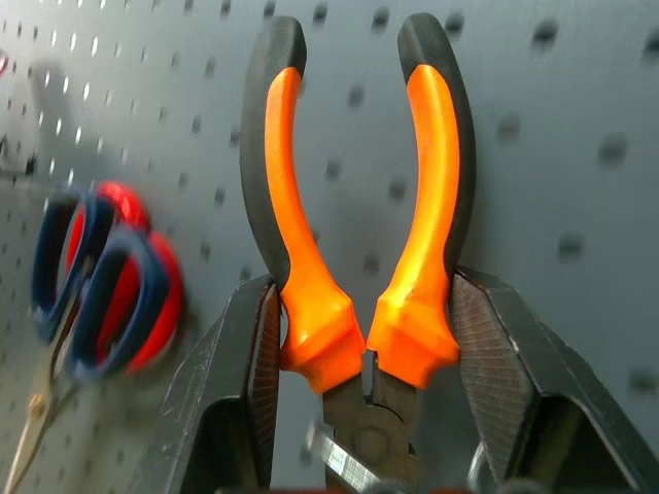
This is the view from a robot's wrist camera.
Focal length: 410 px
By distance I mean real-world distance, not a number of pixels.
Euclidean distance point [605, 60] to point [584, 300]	2.4 inches.
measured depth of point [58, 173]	9.2 inches.
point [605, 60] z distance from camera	4.0 inches.
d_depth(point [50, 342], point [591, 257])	3.6 inches.
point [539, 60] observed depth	4.2 inches.
